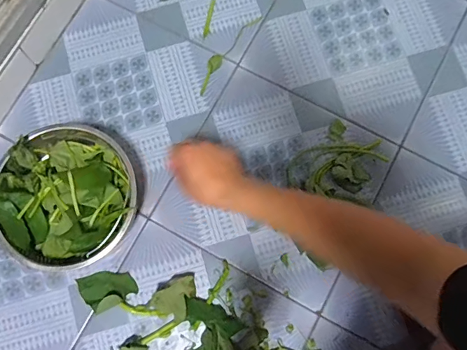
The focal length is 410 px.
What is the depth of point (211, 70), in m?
0.698
